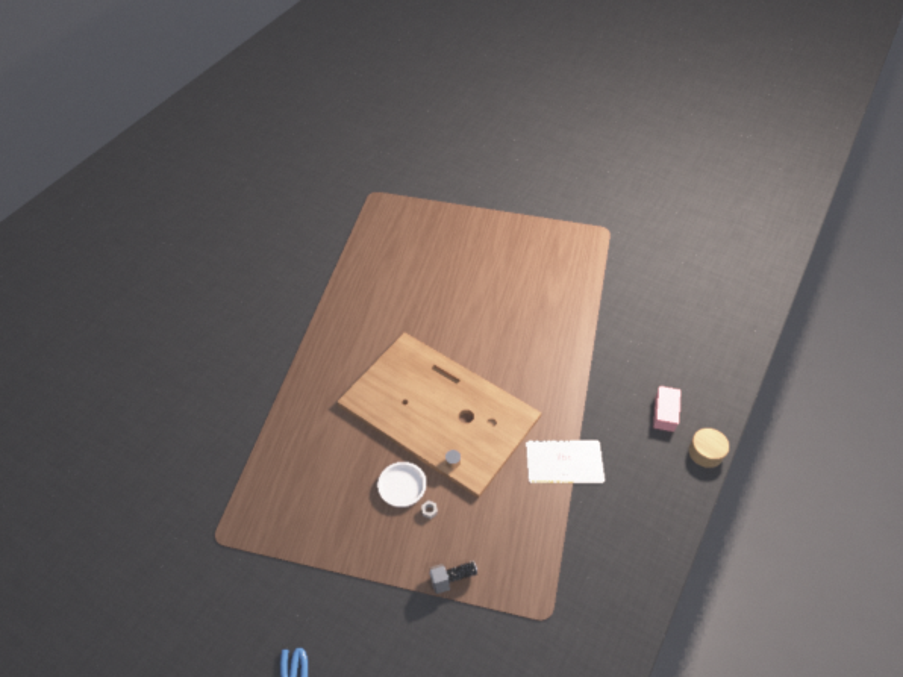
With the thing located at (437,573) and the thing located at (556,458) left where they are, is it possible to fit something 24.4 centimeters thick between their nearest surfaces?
no
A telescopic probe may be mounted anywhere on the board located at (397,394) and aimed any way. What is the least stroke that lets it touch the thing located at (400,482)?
1.2 centimeters
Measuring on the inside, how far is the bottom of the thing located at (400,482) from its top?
0.7 centimeters
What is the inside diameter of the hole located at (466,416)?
2.0 centimeters
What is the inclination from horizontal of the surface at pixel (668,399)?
0°
